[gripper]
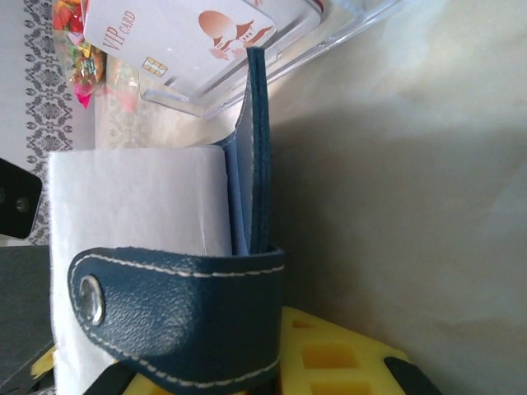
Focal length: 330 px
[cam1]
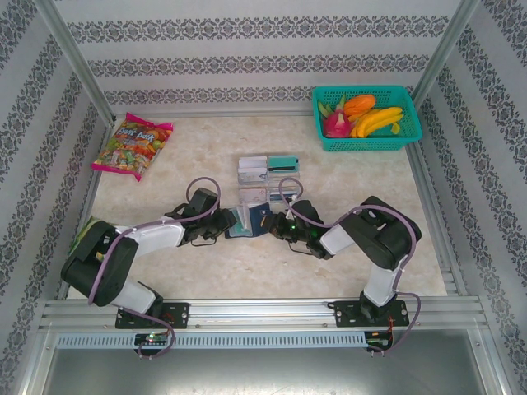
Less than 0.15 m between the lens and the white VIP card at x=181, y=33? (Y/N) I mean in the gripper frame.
Y

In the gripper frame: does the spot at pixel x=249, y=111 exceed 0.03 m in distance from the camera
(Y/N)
Y

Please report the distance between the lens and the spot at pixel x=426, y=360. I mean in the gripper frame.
Relative to the camera, the spot at pixel x=426, y=360 sits at a depth of 0.067 m.

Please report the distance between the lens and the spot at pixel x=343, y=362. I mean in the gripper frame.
The z-distance from the camera to the spot at pixel x=343, y=362 is 0.070 m.

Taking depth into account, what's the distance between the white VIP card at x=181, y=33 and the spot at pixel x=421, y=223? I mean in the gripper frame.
The segment joining the white VIP card at x=181, y=33 and the spot at pixel x=421, y=223 has a length of 0.095 m.

